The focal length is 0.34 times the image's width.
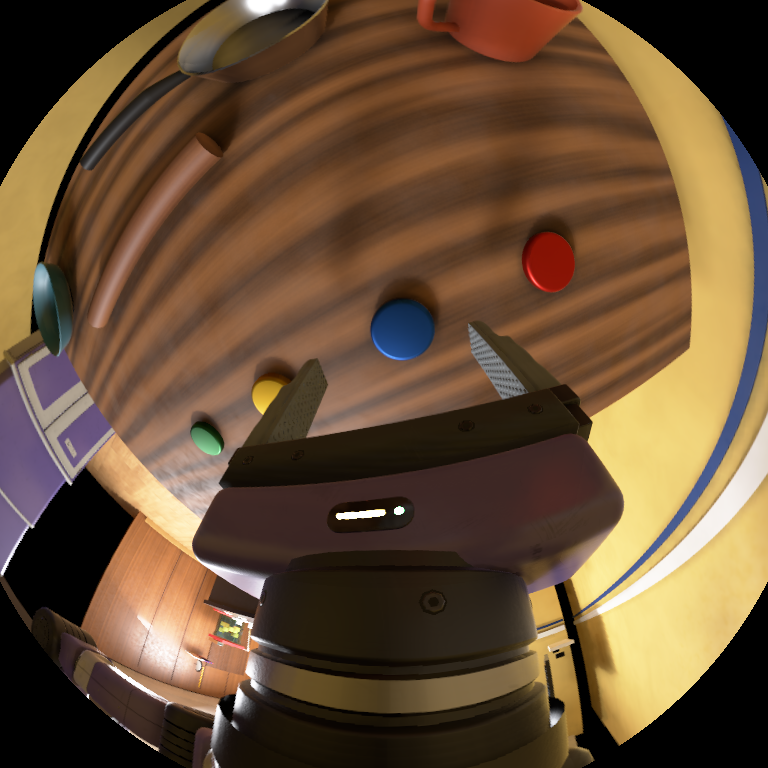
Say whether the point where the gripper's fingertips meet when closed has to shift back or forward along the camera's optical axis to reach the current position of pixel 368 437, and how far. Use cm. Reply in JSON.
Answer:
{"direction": "back", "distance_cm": 11.0}

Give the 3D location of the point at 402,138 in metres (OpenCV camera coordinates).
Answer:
(0.014, -0.182, 0.132)

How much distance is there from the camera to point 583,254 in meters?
0.16

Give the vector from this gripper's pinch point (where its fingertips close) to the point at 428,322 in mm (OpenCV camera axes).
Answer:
(27, -27, 11)

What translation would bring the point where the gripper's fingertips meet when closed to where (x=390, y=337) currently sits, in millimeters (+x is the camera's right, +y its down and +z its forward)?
(-2, -16, 19)

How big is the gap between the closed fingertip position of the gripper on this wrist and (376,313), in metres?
0.04

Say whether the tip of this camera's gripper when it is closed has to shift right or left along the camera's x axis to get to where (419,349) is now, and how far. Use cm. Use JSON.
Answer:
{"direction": "right", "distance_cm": 2.1}

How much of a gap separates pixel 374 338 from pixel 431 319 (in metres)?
0.05

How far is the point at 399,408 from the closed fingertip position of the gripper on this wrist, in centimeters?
7.7

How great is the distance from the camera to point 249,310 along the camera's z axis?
203mm

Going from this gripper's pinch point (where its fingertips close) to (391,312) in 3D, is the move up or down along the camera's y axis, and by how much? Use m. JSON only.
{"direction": "up", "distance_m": 0.033}

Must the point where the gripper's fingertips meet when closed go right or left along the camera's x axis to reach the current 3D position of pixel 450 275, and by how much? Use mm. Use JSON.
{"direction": "right", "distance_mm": 44}

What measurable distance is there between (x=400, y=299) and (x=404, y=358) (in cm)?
4.8

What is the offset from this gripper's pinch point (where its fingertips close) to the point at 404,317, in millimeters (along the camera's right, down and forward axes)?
(8, -30, 10)

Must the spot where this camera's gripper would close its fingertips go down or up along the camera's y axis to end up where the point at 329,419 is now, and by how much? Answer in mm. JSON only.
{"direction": "down", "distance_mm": 57}

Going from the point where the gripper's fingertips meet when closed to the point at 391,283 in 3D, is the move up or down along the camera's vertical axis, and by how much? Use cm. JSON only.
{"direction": "up", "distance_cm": 5.7}

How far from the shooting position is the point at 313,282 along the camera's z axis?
0.628ft

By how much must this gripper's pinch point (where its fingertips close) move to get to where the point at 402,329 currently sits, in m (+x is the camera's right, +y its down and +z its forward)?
(0.007, -0.021, 0.015)

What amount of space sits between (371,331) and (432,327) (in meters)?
0.05

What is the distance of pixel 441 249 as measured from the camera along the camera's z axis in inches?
6.93
